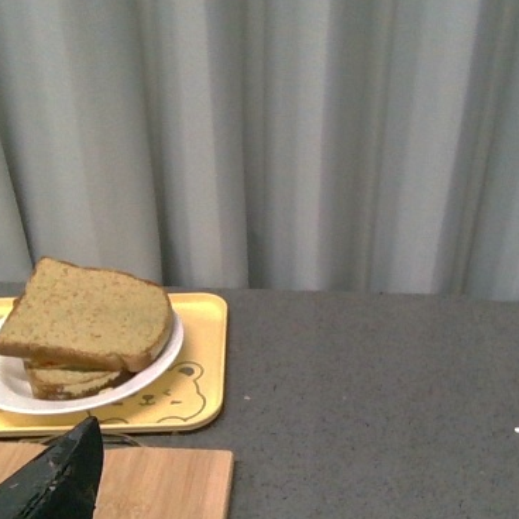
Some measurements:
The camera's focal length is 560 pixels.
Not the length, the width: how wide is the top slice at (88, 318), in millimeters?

138 mm

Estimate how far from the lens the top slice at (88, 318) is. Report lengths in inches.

20.0 in

